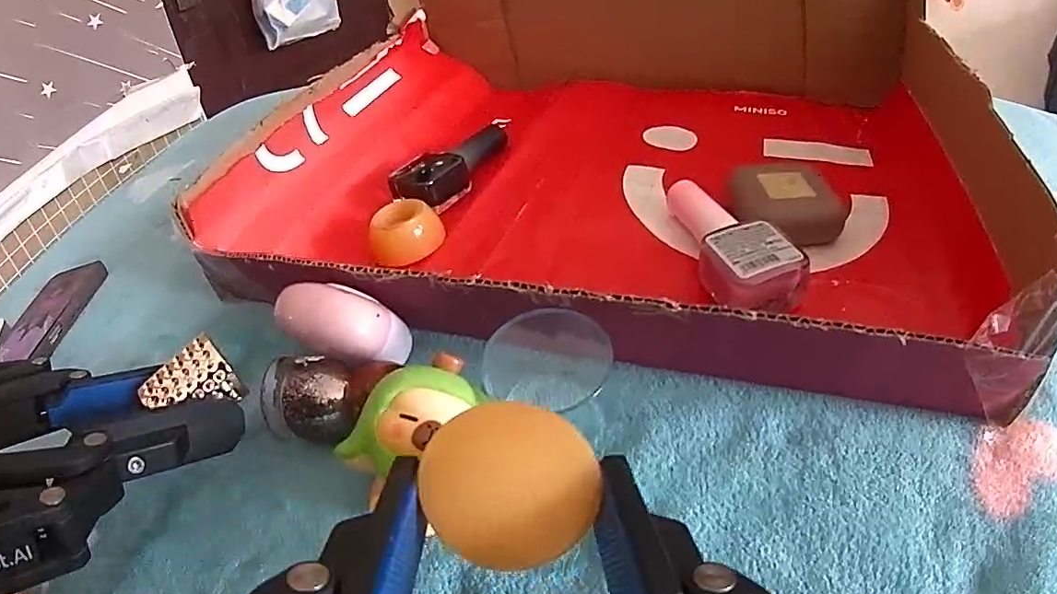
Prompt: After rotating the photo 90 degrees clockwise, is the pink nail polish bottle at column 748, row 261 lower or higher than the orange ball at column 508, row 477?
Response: lower

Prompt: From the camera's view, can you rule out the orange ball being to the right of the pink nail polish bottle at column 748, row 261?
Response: yes

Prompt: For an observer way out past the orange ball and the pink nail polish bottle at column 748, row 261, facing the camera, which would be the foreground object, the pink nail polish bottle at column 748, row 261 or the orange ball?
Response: the pink nail polish bottle

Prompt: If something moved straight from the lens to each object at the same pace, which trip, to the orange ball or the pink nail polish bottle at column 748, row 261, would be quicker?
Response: the orange ball

